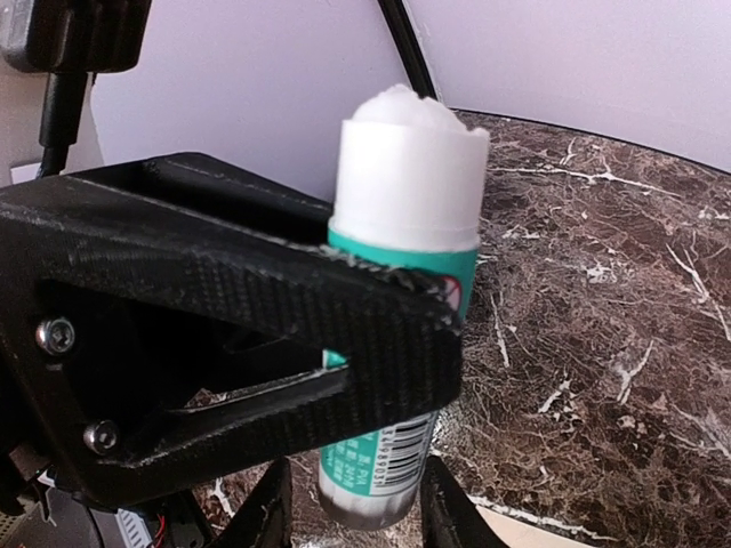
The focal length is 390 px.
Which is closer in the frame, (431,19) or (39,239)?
(39,239)

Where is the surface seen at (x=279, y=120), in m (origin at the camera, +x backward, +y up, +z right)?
(-0.549, 0.232, -0.114)

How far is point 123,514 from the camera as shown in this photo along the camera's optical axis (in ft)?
1.224

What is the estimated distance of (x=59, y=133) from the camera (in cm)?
7.3

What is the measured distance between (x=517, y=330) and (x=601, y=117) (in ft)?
1.237

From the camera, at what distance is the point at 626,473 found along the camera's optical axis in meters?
0.230

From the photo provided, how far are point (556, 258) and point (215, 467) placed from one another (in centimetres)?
40.8

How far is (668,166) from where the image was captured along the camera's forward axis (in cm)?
38.9

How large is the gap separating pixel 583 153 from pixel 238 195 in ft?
1.760

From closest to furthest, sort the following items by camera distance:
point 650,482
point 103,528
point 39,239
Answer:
point 39,239 < point 650,482 < point 103,528

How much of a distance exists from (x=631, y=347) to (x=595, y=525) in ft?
0.525

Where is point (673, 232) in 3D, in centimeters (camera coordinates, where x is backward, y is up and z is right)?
(-33.5, 4.8, 35.5)

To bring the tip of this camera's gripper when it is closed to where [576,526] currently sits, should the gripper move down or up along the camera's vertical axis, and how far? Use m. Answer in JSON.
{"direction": "down", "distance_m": 0.140}

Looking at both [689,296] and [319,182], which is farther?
[319,182]

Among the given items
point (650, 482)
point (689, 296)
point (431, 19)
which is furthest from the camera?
point (431, 19)

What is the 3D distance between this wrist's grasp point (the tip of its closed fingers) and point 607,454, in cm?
27.0

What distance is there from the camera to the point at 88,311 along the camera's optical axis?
5.7 centimetres

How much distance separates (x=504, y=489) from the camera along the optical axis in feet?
0.877

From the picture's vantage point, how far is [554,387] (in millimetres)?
303

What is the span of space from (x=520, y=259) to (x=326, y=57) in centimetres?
43.0

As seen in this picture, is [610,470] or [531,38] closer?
[610,470]

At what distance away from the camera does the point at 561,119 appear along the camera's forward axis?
53.1 cm

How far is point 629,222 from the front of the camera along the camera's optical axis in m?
0.369

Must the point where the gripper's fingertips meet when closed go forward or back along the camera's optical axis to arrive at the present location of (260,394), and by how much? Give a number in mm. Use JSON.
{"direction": "back", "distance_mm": 31}

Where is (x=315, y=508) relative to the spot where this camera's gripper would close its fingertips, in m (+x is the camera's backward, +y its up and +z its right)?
(-0.222, -0.163, -0.036)

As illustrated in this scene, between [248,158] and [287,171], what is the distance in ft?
0.235

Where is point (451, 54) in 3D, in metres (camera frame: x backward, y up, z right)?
(-0.598, 0.387, 0.169)
